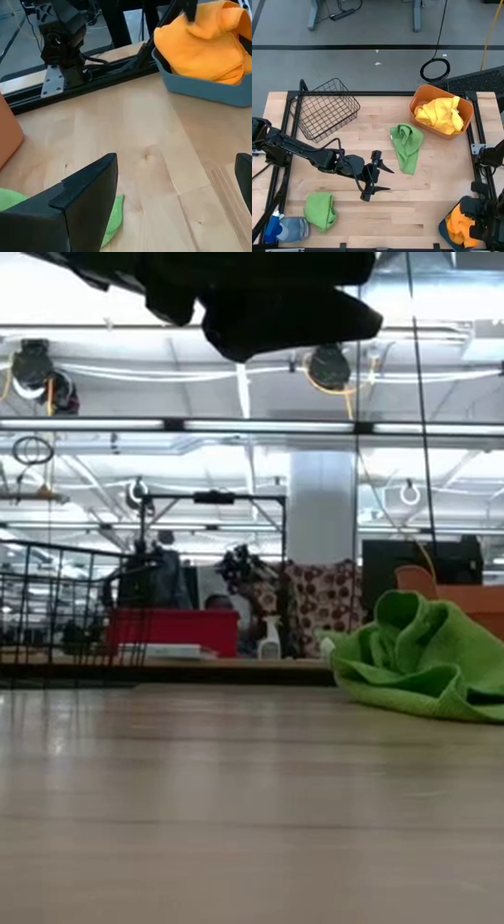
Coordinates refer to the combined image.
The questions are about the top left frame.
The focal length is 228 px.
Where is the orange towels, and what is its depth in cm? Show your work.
Position in the image: (201, 42)
Edges: (153, 34), (241, 43)
Size in pixels = √((241 − 153)² + (43 − 34)²) = 88 px
Real size ≈ 14.7 cm
Distance from the camera = focal length × real size ÷ size in pixels = 228 × 14.7 ÷ 88 = 38.1 cm
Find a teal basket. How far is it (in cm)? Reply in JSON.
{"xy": [239, 88], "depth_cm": 34.6}
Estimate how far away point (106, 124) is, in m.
0.415
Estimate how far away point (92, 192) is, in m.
0.075
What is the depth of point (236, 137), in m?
0.337
